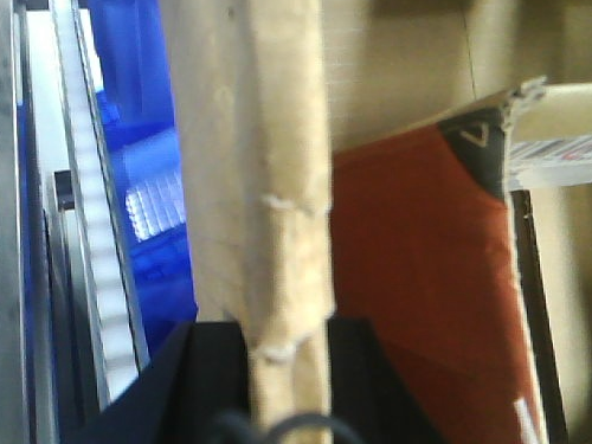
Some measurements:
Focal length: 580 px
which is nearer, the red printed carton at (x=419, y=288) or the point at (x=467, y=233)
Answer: The point at (x=467, y=233)
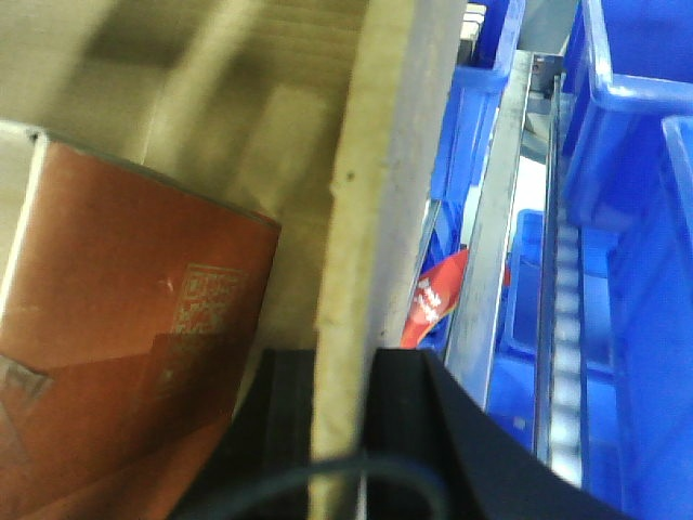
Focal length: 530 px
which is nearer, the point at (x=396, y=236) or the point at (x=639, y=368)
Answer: The point at (x=396, y=236)
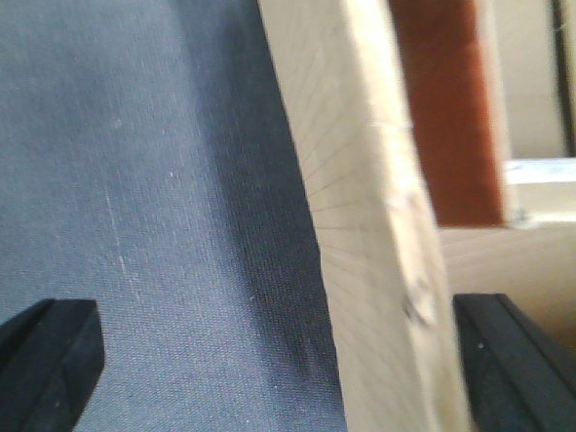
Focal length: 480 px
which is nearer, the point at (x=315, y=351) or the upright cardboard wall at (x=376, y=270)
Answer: The upright cardboard wall at (x=376, y=270)
